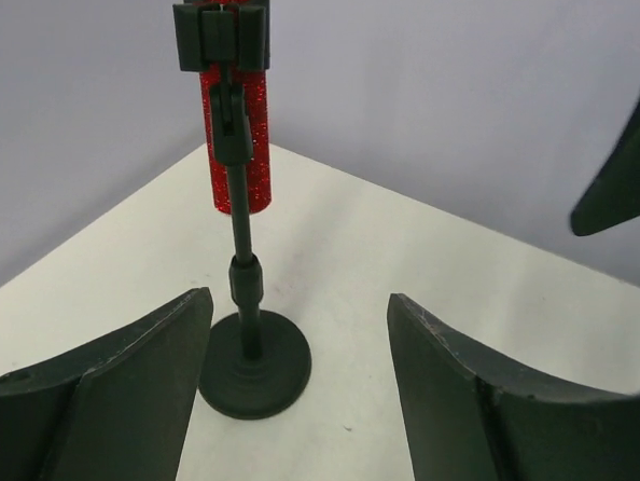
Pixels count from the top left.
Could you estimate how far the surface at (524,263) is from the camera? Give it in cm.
51.6
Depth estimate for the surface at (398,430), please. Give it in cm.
36.5
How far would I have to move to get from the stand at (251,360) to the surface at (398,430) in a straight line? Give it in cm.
14.3
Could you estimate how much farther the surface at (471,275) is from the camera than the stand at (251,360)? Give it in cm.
11.4
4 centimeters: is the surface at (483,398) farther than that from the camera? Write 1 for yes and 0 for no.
1
